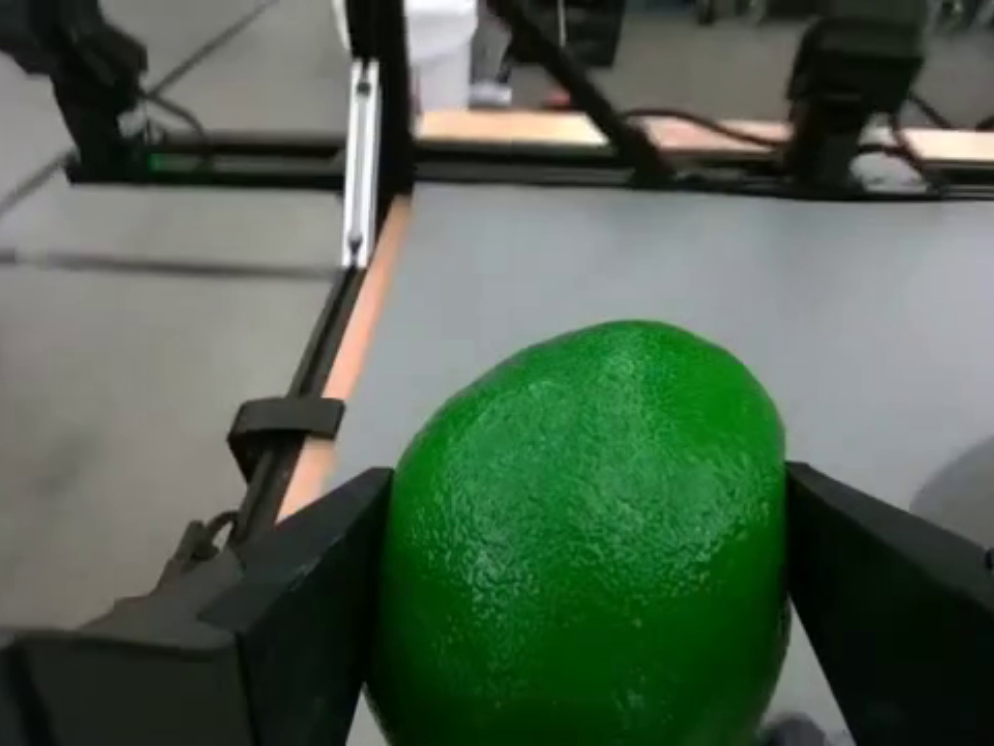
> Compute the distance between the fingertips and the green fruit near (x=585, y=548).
Approx. 32 millimeters
